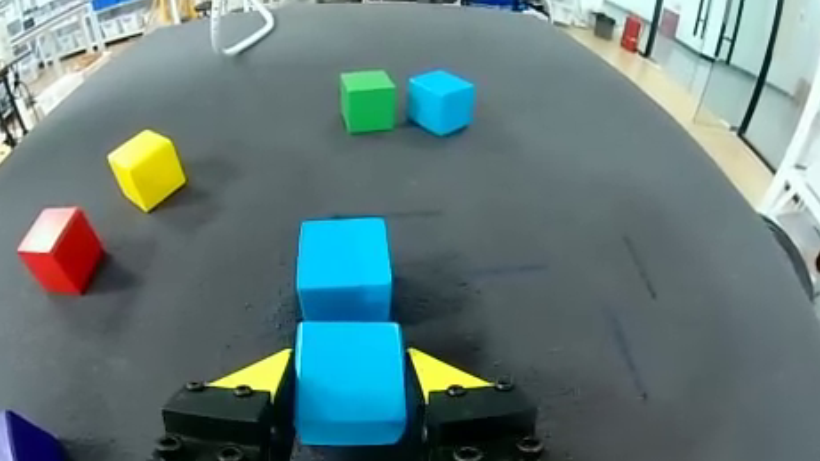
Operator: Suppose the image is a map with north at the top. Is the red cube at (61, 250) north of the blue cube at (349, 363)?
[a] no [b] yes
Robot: b
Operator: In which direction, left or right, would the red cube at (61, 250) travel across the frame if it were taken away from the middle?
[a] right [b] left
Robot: b
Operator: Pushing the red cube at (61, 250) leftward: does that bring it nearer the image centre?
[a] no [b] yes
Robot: a
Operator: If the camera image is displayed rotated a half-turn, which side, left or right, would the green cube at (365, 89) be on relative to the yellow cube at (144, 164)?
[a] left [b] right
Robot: a
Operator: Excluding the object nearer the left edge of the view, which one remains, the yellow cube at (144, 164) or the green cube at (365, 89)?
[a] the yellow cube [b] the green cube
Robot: b
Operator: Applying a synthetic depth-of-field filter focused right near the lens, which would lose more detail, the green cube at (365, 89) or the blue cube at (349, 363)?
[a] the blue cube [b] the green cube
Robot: b
